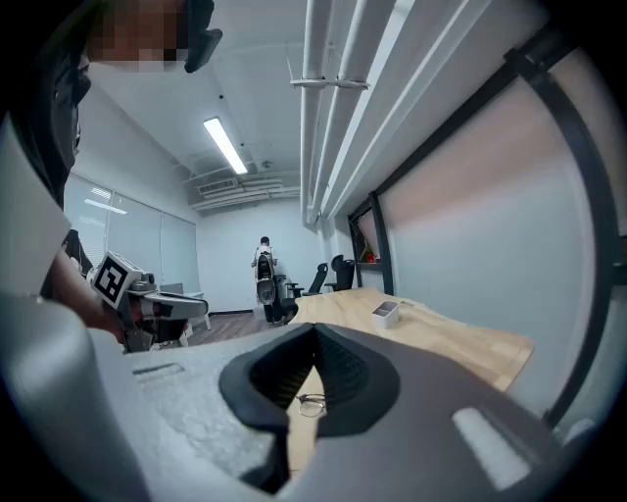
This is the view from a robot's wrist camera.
Prompt: Which sits closer to the camera, pixel (413, 260) or pixel (279, 145), in this frame?
Response: Pixel (413, 260)

Prompt: Estimate how far from the lens pixel (421, 192) is. (Unit: cm)
Response: 100.6 centimeters

Prompt: How far is pixel (368, 153) from pixel (203, 308) (cm)?
Response: 143.6 centimeters

